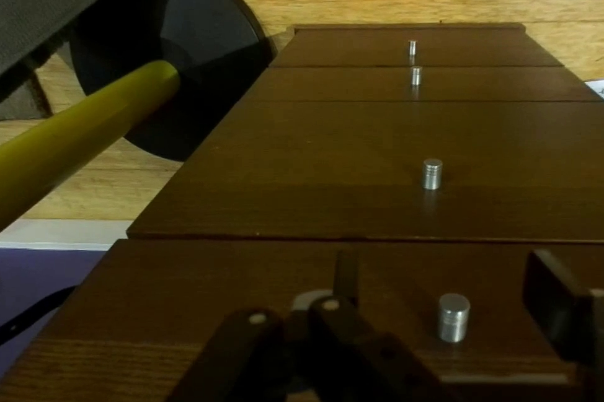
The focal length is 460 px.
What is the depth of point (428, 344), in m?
0.18
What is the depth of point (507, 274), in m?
0.22
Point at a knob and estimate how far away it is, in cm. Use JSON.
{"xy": [454, 317], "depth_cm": 18.1}
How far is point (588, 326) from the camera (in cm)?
12.1
